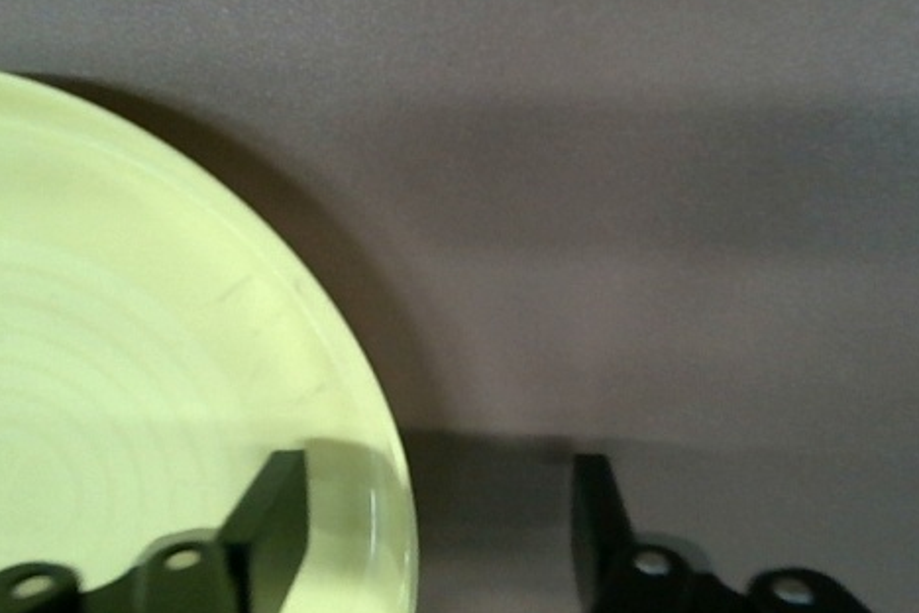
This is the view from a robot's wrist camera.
> Align with the yellow plate @ [95, 340]: left or right?
Left.
> From what the wrist cam shows, up or down to be dead-on the yellow plate @ [95, 340]?
Up.
